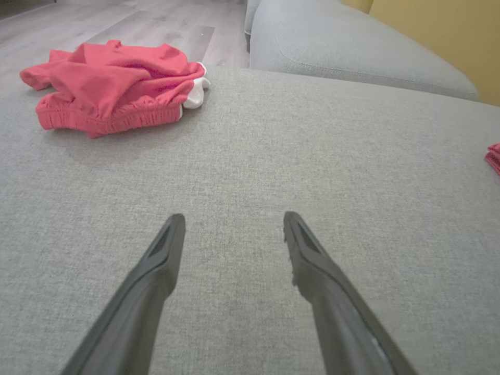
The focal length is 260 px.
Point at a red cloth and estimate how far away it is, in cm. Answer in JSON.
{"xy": [122, 85], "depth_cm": 19.7}
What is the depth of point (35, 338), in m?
0.127
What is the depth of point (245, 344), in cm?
13.5
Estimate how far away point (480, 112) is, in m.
0.359
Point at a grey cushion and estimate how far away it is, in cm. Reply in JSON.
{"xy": [37, 206], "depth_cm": 17.5}
